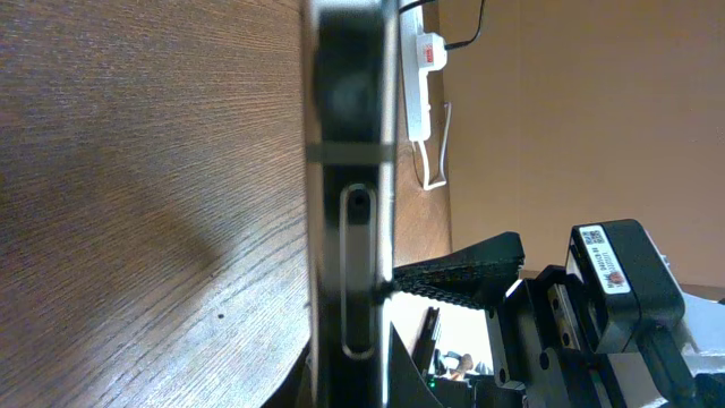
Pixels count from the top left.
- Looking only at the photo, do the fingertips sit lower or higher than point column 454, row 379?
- higher
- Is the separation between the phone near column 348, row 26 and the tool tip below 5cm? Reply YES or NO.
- NO
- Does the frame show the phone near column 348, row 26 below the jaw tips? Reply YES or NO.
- NO
